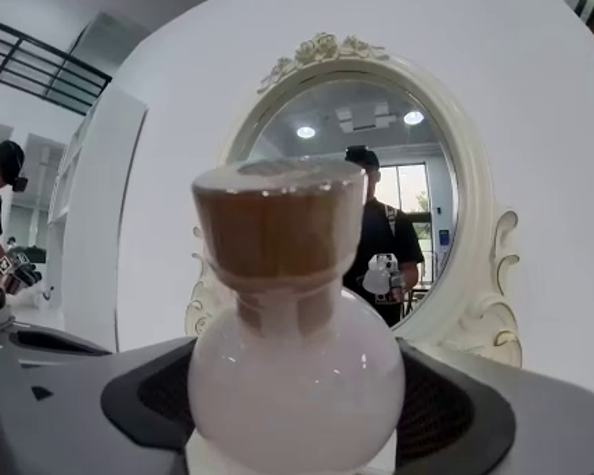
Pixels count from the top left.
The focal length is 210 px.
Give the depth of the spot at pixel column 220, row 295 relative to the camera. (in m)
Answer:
Around 0.409 m.
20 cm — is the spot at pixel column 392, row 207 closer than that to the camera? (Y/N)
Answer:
N
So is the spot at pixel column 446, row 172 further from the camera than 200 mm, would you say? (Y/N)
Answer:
Y
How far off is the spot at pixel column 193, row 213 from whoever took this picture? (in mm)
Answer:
About 504 mm from the camera.
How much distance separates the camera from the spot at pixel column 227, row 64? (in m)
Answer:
I'd estimate 0.564 m.
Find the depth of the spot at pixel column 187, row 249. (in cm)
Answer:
That's 49.6 cm.
